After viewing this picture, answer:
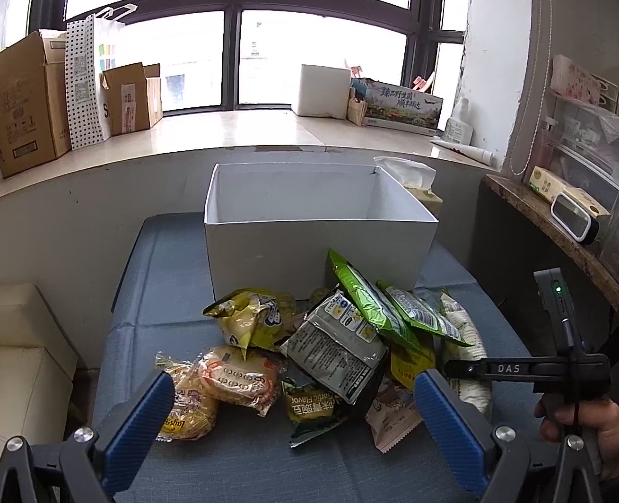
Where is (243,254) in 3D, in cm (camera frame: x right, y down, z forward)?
(-7.3, 0.2, 31.9)

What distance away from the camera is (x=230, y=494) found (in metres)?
0.175

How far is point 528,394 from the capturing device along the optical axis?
10.75 inches

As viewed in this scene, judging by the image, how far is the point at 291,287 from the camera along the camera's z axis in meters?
0.362

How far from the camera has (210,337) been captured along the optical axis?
1.033ft

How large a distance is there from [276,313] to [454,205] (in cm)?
65.4

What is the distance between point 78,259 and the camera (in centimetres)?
52.6

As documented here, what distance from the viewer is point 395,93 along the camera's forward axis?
0.808m

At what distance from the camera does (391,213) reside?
47.3cm

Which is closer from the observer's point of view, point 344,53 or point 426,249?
point 426,249

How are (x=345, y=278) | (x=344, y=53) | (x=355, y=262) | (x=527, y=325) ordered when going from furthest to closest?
(x=527, y=325) > (x=344, y=53) > (x=355, y=262) > (x=345, y=278)

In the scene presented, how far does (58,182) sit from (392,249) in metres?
0.639

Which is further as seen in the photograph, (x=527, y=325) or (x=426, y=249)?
(x=527, y=325)

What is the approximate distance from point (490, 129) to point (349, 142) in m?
0.493

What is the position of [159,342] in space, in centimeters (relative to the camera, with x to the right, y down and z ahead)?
(-17.7, 10.3, 29.8)

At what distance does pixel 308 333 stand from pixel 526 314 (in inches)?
54.89

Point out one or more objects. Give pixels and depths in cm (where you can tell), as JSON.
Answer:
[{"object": "blue table", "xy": [254, 489], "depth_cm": 18.2}, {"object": "cluttered shelf", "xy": [585, 215]}, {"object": "open white box", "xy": [316, 239], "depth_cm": 32.8}]

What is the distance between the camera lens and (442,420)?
0.262 feet
